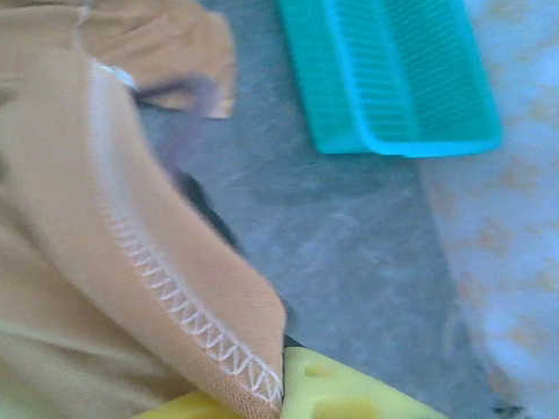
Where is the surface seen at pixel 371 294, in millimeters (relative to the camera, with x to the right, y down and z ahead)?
(107, 99, 523)

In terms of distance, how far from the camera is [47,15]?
0.388m

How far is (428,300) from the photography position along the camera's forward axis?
0.577m

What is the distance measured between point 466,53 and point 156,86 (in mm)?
398

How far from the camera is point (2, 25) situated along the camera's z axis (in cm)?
36.5

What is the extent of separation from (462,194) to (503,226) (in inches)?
2.84

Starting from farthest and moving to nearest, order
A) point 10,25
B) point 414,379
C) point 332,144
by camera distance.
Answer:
point 414,379 → point 332,144 → point 10,25

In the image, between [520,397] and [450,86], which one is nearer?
[450,86]

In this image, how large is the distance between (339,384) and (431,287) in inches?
21.77

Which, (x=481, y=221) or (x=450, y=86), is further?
(x=481, y=221)

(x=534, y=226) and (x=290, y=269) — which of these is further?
(x=534, y=226)

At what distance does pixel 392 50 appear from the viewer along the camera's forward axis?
65.2cm

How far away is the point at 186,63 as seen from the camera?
456 mm

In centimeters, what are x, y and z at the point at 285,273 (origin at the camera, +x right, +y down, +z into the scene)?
(0.6, 6.5, 46.3)

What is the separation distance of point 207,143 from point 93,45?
136mm

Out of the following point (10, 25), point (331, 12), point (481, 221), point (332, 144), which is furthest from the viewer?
point (481, 221)

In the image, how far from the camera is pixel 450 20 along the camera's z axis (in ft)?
1.940

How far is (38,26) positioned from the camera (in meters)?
0.381

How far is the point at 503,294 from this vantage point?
0.630 metres

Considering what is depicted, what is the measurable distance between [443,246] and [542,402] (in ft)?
0.825

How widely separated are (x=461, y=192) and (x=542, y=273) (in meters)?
0.149

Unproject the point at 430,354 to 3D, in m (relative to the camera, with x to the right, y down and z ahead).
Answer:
(0.186, 0.179, 0.555)

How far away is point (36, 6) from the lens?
38.5 cm
